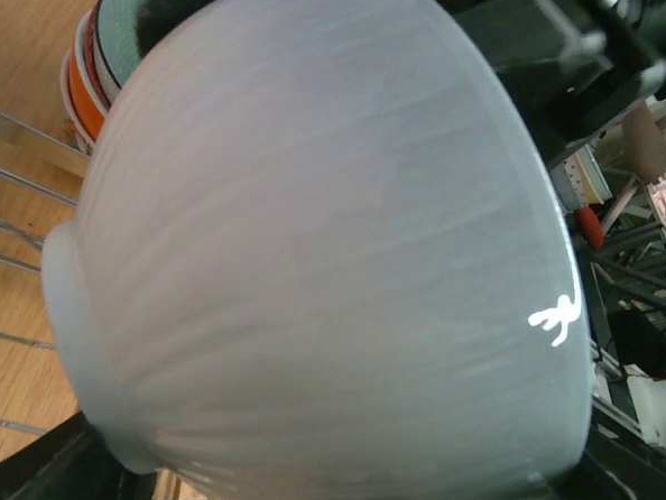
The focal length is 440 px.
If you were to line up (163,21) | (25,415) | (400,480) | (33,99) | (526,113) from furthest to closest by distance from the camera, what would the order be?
(33,99) → (25,415) → (526,113) → (163,21) → (400,480)

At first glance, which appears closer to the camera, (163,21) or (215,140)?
(215,140)

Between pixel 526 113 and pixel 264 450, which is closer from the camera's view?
pixel 264 450

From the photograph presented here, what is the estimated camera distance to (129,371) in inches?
2.47

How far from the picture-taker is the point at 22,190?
0.839ft

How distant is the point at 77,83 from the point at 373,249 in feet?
0.76

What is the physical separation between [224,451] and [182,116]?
0.155ft

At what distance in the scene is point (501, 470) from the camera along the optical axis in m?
0.06

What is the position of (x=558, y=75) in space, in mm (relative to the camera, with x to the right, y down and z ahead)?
(54, -42, 105)

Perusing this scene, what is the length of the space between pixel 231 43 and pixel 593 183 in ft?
2.40

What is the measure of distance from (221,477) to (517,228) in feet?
0.17

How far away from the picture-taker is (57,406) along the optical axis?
229 millimetres

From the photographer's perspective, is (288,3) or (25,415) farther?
(25,415)

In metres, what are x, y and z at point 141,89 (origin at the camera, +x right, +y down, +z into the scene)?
(-0.030, -0.025, 0.067)

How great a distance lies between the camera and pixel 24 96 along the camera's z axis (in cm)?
27.6

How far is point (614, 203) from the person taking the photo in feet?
10.08

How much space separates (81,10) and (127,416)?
1.229 ft

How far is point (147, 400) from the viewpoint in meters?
0.06

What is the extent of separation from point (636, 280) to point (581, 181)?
2.98m

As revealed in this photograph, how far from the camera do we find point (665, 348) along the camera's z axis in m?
2.74

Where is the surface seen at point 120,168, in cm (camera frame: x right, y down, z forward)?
(-3.2, -1.2, 6.5)

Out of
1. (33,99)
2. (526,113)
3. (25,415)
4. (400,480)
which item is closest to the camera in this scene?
(400,480)

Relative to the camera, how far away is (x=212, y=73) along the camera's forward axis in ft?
0.20
